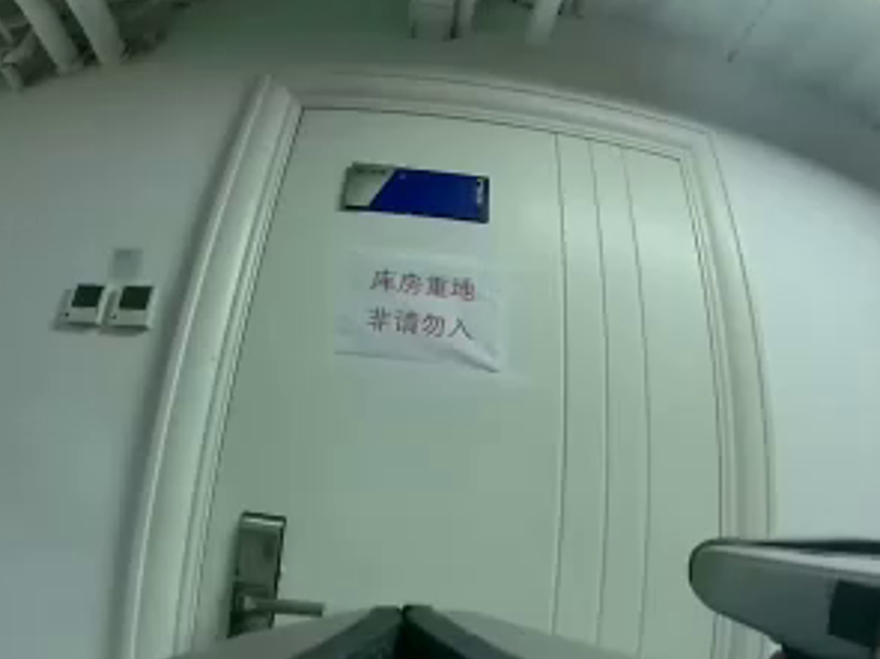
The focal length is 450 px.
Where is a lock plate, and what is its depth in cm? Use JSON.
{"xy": [264, 571], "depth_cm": 64.9}
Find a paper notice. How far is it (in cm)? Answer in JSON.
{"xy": [422, 317], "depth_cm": 77.1}
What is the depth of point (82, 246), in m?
0.81
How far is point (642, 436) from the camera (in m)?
0.71
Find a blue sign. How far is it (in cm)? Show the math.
Position in the image: (416, 189)
Edges: (344, 186), (487, 199)
Size in pixels = sqrt((487 - 344)^2 + (199 - 186)^2) = 144 px
Real size: about 28.4 cm
Distance = focal length * real size / size in pixels = 450 * 28.4 / 144 = 88.8 cm
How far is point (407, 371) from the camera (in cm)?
74.5
